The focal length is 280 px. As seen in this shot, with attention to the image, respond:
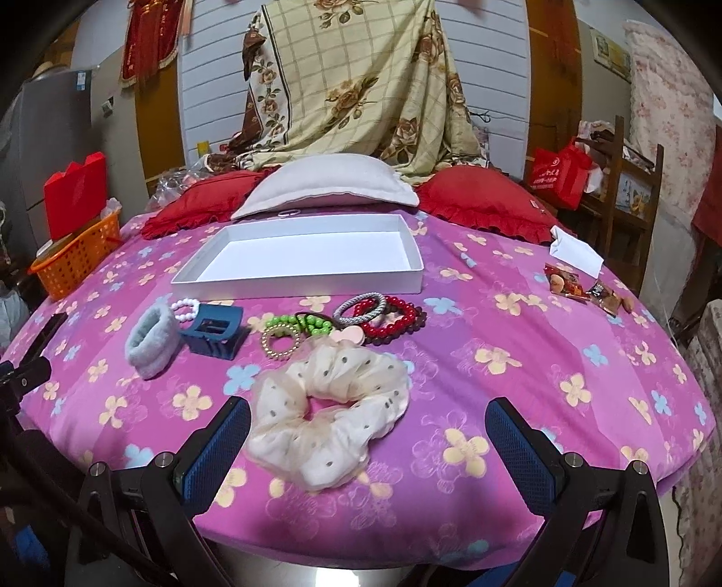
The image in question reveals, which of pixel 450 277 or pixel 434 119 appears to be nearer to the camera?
pixel 450 277

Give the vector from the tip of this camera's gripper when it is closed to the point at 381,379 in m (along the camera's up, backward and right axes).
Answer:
(-0.006, -0.070, 0.012)

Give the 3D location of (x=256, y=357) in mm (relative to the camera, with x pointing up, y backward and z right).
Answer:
(-35, -253, -103)

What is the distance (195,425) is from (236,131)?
4.577 feet

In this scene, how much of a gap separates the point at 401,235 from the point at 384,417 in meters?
0.350

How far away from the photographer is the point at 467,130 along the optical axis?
887mm

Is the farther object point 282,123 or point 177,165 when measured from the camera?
point 177,165

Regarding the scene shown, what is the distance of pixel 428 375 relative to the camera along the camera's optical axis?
0.232m

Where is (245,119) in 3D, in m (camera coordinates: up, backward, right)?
(0.832, -0.850, -0.490)

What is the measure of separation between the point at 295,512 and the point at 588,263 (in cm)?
58.7

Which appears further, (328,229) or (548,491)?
(328,229)

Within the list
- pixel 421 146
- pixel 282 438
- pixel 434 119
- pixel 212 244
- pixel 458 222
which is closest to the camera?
pixel 282 438

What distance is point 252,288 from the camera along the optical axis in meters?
0.318

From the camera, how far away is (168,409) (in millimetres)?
199

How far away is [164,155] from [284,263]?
140.5 cm

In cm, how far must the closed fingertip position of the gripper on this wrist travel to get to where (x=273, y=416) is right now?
7.5

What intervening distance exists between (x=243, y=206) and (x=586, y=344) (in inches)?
27.40

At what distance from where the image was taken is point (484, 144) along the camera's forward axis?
1.025 meters

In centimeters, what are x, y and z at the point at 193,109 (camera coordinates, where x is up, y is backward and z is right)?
(107.7, -90.8, -86.8)

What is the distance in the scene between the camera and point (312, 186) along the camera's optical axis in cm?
55.4

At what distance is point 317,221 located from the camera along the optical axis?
46.9cm

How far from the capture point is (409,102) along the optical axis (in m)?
0.832

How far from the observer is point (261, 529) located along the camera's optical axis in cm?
13.3

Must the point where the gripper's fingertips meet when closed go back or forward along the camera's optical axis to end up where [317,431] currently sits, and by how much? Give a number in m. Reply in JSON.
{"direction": "forward", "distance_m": 0.036}

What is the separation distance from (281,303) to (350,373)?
16.3 cm

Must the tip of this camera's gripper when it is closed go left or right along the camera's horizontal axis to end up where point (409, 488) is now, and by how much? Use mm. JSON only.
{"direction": "right", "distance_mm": 29}

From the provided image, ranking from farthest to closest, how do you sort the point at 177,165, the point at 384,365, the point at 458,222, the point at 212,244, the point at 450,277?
the point at 177,165 → the point at 458,222 → the point at 212,244 → the point at 450,277 → the point at 384,365
